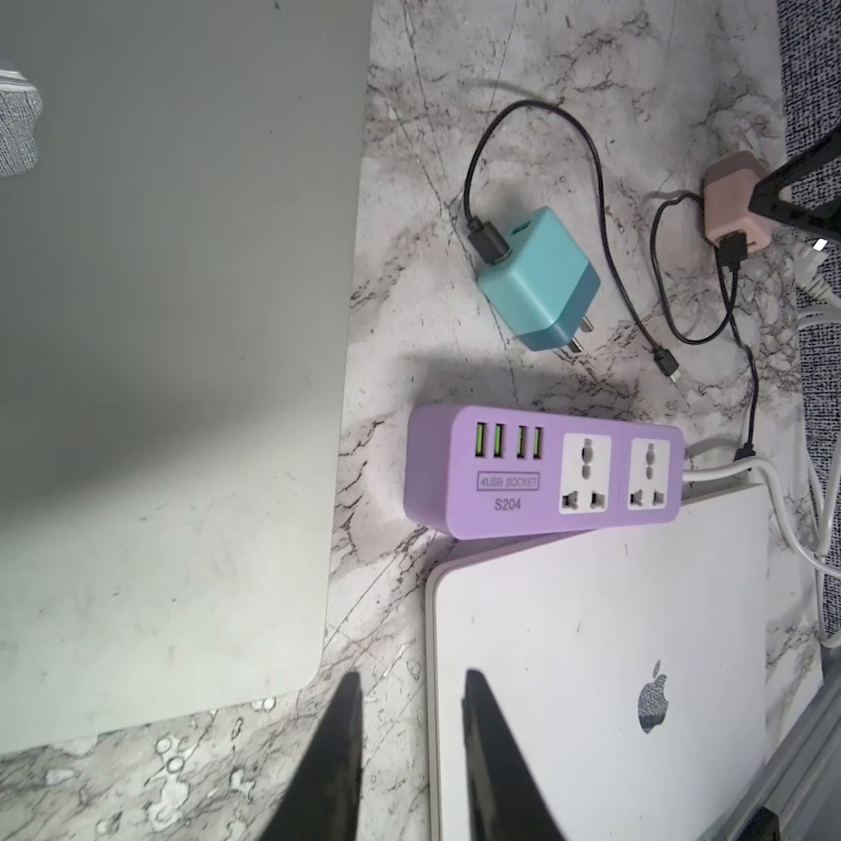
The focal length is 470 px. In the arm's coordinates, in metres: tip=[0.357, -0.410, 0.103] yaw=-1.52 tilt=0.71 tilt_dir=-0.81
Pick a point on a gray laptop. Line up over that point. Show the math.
Gray laptop: at (7, 365)
Going straight down, the gripper lands at: (278, 582)
Error right in the image: about -0.070 m
Error up in the image: about 0.065 m
Image right, in the arm's axes = (cos(yaw), sin(yaw)) = (cos(-1.52), sin(-1.52)) = (0.051, -0.999)
Image up, in the arm's axes = (-sin(yaw), cos(yaw)) = (0.999, 0.051)
Move = error right * image right + error up * image up = -0.070 * (0.051, -0.999) + 0.065 * (0.999, 0.051) = (0.061, 0.073) m
Target = tip + move = (0.357, -0.410) + (0.061, 0.073) = (0.418, -0.337) m
Length of the move = sqrt(0.061^2 + 0.073^2) = 0.095 m
Lined up before moving (within 0.02 m)? 0.095 >= 0.02, so no
